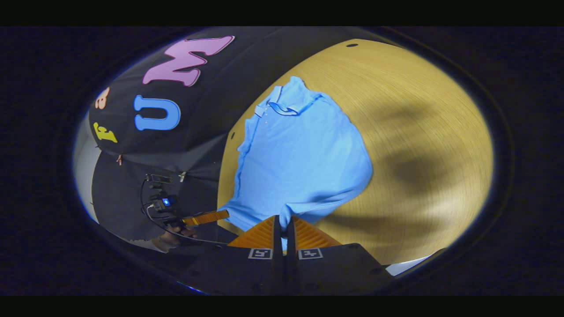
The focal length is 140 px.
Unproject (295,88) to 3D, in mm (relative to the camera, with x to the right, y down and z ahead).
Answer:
(35, -233, 343)

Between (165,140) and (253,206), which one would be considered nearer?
(253,206)

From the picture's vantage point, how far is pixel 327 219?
0.580ft

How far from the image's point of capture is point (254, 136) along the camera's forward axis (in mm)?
468

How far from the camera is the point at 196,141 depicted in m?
0.75

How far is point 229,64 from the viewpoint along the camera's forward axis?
42.0cm

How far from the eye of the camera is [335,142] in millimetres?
202

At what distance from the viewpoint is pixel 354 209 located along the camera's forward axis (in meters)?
0.15

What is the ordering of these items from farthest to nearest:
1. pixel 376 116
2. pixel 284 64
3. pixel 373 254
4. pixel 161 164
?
pixel 161 164 → pixel 284 64 → pixel 376 116 → pixel 373 254

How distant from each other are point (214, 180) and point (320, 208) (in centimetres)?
96.8

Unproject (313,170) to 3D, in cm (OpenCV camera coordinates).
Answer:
(5.0, 1.5, 22.4)

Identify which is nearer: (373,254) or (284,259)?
(284,259)

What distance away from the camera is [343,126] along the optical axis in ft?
0.65

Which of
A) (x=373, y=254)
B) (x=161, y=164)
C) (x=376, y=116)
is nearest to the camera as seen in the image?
(x=373, y=254)

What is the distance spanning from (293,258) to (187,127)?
83.9 cm

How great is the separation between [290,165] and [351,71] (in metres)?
0.26

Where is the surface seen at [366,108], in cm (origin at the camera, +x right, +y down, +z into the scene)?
(12.7, -9.2, 17.1)

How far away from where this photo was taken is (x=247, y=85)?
580mm

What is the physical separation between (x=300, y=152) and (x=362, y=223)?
0.17 metres

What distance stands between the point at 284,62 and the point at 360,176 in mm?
619

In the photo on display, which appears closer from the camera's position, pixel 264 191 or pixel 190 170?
pixel 264 191

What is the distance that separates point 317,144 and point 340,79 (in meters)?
0.17

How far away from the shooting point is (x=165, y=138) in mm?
591
